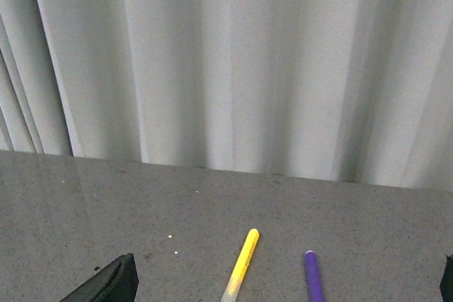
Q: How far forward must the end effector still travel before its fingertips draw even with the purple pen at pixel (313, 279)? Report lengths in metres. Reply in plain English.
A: The along-axis distance from the fingertips to the purple pen at pixel (313, 279) works out to 0.268 metres.
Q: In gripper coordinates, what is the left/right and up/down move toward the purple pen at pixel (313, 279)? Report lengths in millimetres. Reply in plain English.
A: The in-plane displacement from the gripper axis to the purple pen at pixel (313, 279) amounts to 68 millimetres right and 255 millimetres down.
